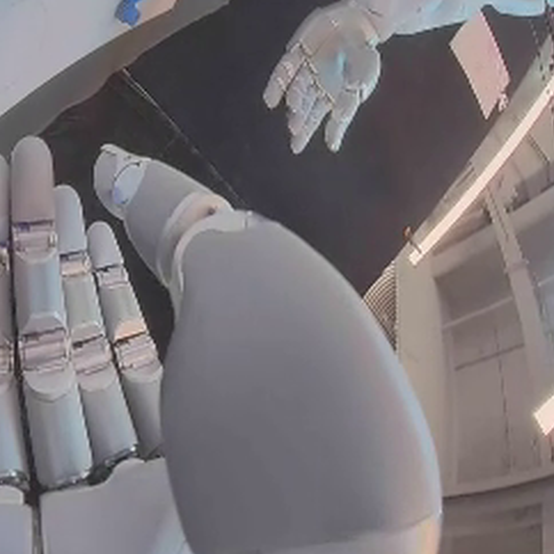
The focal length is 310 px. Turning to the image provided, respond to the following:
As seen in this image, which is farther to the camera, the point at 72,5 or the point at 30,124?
the point at 30,124

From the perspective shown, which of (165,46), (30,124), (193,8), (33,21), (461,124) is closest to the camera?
(33,21)

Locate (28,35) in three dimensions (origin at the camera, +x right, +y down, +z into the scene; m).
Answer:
(-0.161, -0.137, 0.137)

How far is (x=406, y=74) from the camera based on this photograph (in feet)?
3.160

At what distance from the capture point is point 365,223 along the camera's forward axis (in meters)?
1.150

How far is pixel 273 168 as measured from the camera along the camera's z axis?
3.406 ft

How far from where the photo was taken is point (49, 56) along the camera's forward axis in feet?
0.575

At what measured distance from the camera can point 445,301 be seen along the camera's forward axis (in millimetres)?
2772

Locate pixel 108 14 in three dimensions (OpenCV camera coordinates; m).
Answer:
(-0.151, -0.207, 0.224)

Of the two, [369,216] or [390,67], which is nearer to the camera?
[390,67]

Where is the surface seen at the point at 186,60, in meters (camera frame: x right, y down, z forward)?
(-0.269, -0.568, 0.875)

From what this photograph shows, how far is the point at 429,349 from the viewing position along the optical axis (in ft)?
7.642

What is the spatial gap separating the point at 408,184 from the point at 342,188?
266 mm

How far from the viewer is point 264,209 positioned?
42.56 inches

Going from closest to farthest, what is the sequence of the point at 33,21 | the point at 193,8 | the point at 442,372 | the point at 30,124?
the point at 33,21, the point at 30,124, the point at 193,8, the point at 442,372

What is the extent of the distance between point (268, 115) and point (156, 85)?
0.385m

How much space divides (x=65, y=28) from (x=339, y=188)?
1001 mm

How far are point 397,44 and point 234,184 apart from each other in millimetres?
692

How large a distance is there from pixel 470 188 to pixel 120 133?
2279 millimetres

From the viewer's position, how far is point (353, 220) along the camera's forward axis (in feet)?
3.747

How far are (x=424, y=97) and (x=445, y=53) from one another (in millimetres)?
158

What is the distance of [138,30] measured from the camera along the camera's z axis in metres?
0.317

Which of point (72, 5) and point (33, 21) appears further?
point (72, 5)
